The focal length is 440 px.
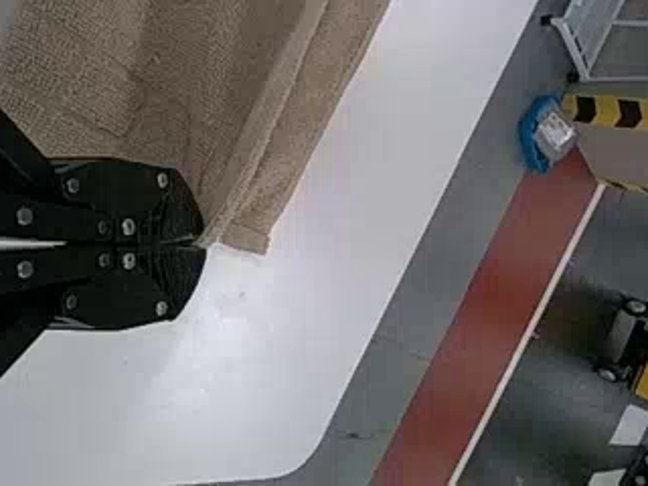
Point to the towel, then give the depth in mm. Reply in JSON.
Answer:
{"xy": [171, 92], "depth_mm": 237}

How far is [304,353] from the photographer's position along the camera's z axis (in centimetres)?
39.3

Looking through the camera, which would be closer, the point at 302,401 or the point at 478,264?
the point at 302,401

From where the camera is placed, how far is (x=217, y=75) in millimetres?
228

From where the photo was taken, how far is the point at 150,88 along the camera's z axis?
0.238 m

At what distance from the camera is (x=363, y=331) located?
428 millimetres

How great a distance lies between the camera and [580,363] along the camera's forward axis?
353.4cm

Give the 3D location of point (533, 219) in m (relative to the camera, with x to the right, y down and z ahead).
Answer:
(1.099, -0.122, 2.233)

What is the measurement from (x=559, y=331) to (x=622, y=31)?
197.6 centimetres

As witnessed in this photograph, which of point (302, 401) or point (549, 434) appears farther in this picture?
point (549, 434)

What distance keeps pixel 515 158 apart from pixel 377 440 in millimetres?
1437

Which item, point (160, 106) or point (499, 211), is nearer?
point (160, 106)

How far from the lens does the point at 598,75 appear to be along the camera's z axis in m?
1.917

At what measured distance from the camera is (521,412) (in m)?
3.048

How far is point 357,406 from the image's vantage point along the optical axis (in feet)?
5.971

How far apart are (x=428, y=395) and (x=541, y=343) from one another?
3.929 ft

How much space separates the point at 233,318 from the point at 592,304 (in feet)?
12.116

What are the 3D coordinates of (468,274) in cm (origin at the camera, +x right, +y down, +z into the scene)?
(68.0, 14.7, 202.2)
